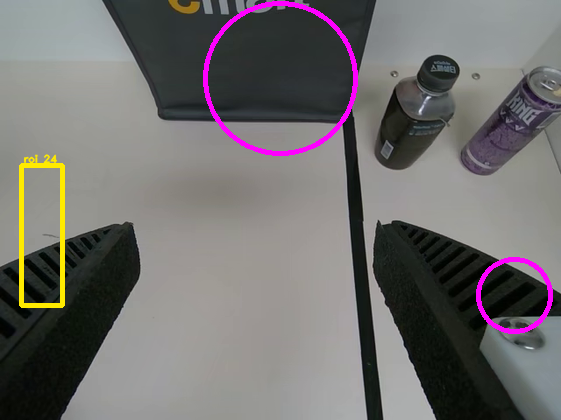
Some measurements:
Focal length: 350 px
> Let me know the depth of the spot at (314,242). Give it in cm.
~46.1 centimeters
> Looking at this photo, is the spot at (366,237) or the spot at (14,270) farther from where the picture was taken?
the spot at (366,237)
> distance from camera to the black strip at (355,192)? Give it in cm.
~49.4 centimeters
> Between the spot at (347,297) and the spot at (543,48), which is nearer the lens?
the spot at (347,297)
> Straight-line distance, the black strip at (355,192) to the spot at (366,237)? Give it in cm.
~7.0 centimeters
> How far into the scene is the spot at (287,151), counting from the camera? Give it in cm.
~52.1 centimeters
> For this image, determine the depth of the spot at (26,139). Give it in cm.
~52.9 centimeters
